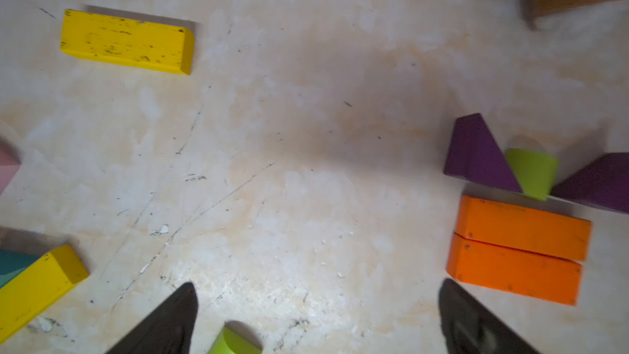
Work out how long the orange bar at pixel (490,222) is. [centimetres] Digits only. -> 9.7
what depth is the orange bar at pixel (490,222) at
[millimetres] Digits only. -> 188
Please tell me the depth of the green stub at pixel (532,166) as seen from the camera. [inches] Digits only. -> 7.4
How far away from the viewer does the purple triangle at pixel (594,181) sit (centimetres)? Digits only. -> 18.2
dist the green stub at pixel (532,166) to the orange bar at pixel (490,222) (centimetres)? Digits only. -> 5.0
